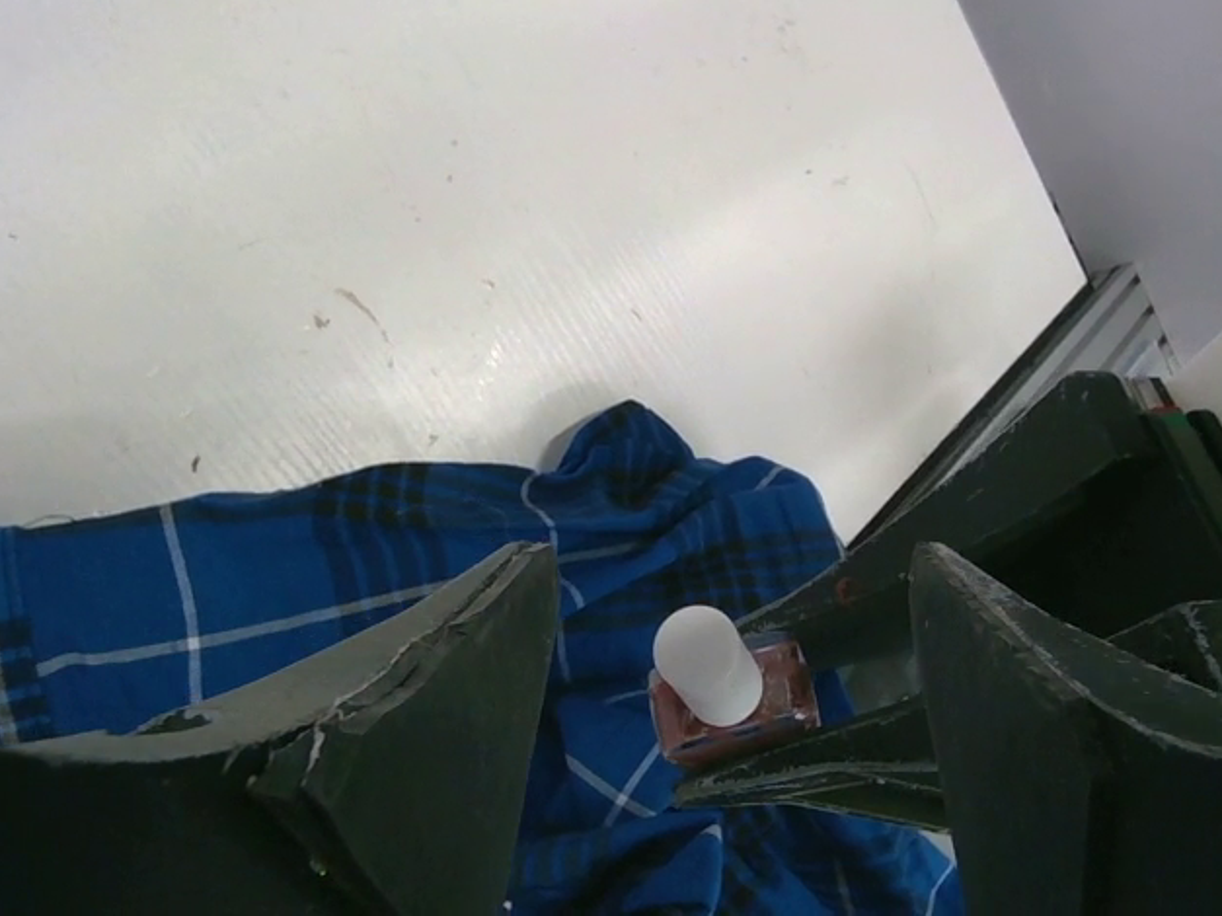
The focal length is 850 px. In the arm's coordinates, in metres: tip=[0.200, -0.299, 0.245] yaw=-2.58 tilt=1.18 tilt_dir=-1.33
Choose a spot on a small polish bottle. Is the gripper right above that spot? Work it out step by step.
Small polish bottle: pixel (731, 690)
Spot straight below the gripper: (379, 592)
Gap right in the picture ≈ 0.011 m
Gap up in the picture ≈ -0.024 m
Picture right, in the arm's axes = (cos(yaw), sin(yaw)) = (cos(-2.58), sin(-2.58)) = (-0.846, -0.533)
Picture up, in the arm's axes = (-sin(yaw), cos(yaw)) = (0.533, -0.846)
Move = gap right * picture right + gap up * picture up = 0.011 * (-0.846, -0.533) + (-0.024) * (0.533, -0.846) = (-0.022, 0.014) m
Goal = tip + move = (0.200, -0.299) + (-0.022, 0.014) = (0.178, -0.285) m
Distance to move = sqrt((-0.022)^2 + 0.014^2) = 0.026 m
Lined up (within 0.02 m)? 0.026 >= 0.02, so no
